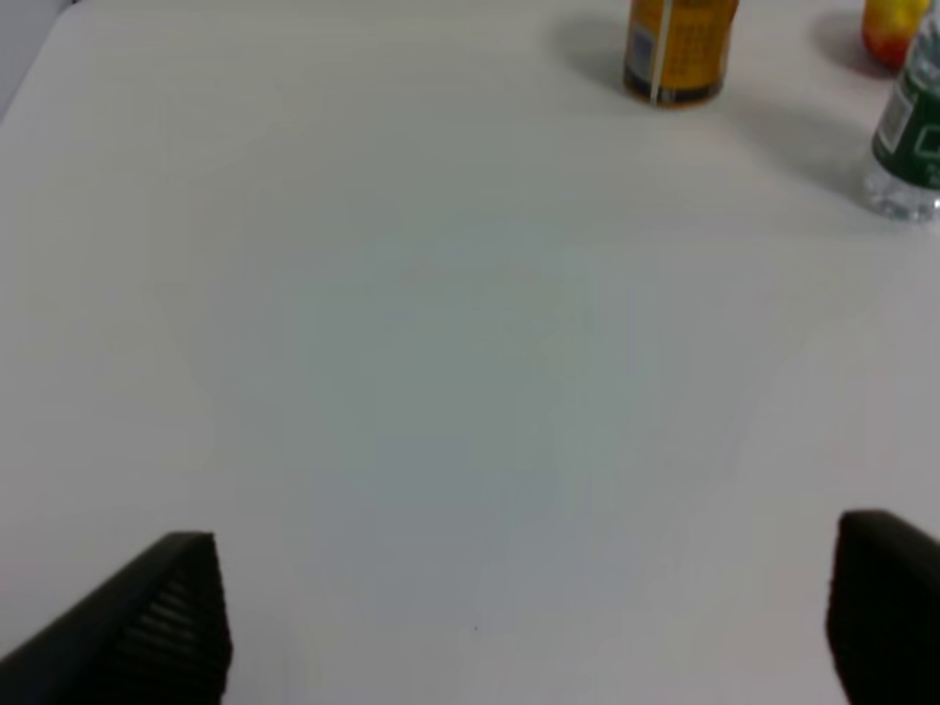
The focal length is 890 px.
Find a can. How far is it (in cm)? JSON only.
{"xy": [677, 37], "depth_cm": 47.2}
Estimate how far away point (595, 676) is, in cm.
29.3
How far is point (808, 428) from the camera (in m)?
0.356
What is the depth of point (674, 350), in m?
0.383
